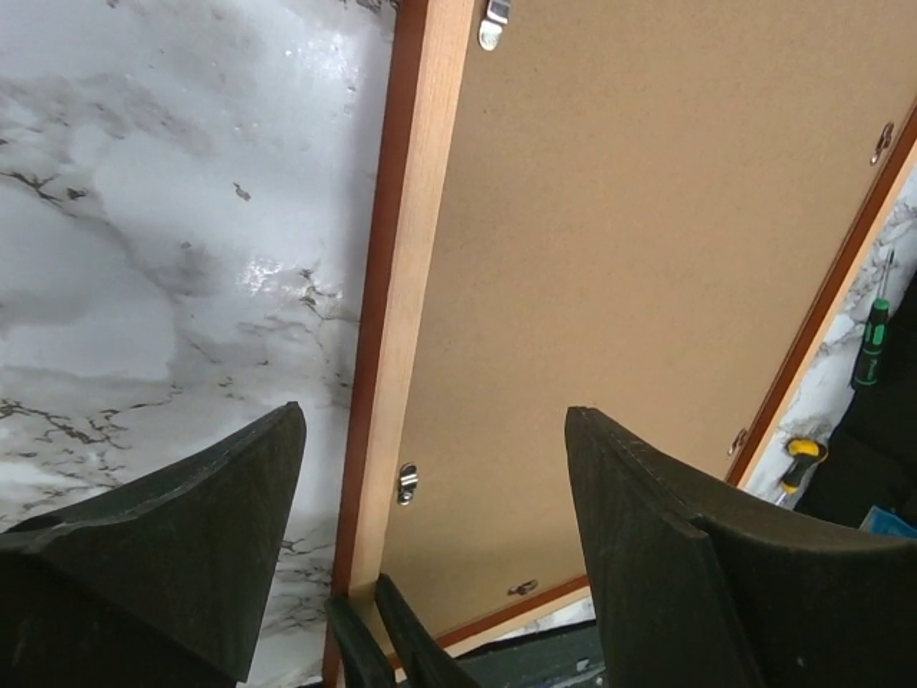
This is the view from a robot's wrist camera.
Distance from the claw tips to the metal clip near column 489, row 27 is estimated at 12.1 cm.
